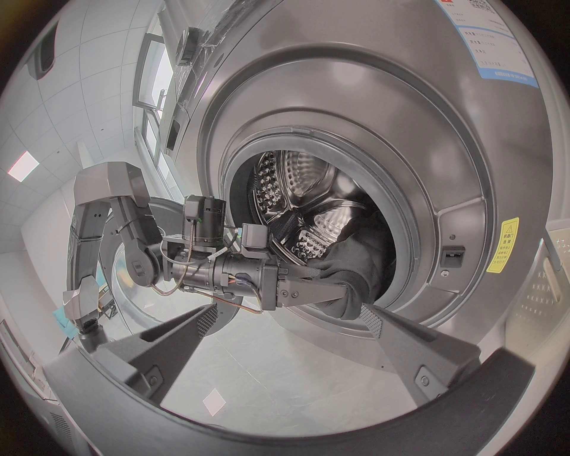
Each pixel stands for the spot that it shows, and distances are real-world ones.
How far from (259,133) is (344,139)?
9.3cm

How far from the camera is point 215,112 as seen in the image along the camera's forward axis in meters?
0.163

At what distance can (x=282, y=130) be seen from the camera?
13.7 cm

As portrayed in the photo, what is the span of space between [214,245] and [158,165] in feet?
11.889

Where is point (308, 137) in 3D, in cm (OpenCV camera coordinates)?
(2.1, -8.1, 12.5)

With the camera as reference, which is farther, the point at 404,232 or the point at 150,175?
the point at 150,175

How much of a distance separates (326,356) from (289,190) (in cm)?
61.8

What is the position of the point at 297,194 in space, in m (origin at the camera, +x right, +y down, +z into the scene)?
(0.045, -0.121, 0.543)

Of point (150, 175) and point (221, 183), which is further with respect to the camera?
point (150, 175)

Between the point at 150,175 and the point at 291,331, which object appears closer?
the point at 291,331

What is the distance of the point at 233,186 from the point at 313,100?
0.586 ft

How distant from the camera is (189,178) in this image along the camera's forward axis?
32.7cm

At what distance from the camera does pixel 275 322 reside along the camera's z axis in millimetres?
657

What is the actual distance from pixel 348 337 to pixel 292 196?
0.468 metres

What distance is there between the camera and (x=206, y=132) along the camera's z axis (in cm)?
19.7

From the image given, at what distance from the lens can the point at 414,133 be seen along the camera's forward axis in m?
0.076

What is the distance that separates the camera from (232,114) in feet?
0.512

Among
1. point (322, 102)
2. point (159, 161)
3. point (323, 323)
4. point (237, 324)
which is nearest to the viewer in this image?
point (322, 102)

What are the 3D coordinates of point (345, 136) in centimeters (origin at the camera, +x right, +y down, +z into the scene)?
(4.9, -7.5, 10.9)

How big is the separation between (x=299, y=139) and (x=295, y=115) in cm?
2.4

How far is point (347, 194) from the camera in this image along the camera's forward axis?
42.7 centimetres

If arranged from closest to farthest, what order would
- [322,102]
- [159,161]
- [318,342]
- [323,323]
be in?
1. [322,102]
2. [323,323]
3. [318,342]
4. [159,161]

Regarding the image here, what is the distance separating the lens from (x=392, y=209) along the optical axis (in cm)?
11.3
